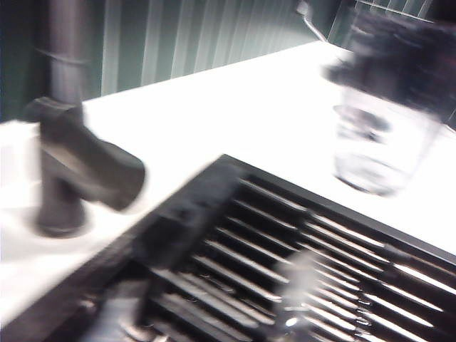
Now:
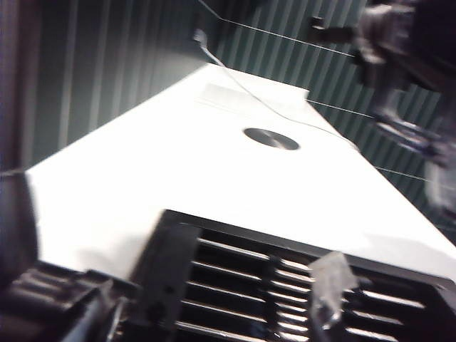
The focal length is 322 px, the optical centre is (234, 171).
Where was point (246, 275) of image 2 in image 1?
[280, 222]
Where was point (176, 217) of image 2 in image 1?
[230, 161]
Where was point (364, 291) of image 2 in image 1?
[397, 263]
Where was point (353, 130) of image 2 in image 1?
out of view
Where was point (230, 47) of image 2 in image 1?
[344, 25]
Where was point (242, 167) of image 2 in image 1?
[312, 136]
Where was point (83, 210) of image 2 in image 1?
[158, 141]
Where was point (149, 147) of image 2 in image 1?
[229, 106]
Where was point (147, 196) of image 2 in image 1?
[212, 142]
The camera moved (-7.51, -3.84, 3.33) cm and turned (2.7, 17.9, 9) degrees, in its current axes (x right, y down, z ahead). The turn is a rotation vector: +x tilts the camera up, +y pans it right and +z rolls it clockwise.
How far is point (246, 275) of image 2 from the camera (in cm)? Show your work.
Match in image 1: (280, 222)
Lens distortion: small
With the camera's turn undone = (280, 222) rotated by (-2.7, -17.9, -9) degrees = (188, 238)
Shift in x = 188 − 246 = -58 px
Pixels from centre = 188 − 234 = -46 px
Depth = (focal length × move right − pixels from centre × move ahead) / shift = (322 × (-7.51) − (-46) × 3.33) / (-58) = (-2418.22 − (-153.18)) / (-58) = -2265.04 / (-58) = 39.1 cm
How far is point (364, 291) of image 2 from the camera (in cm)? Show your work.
Match in image 1: (397, 263)
Lens distortion: small
With the camera's turn undone = (397, 263) rotated by (-2.7, -17.9, -9) degrees = (298, 252)
Shift in x = 298 − 364 = -66 px
Pixels from centre = 298 − 234 = 64 px
Depth = (focal length × move right − pixels from centre × move ahead) / shift = (322 × (-7.51) − 64 × 3.33) / (-66) = (-2418.22 − 213.12) / (-66) = -2631.34 / (-66) = 39.9 cm
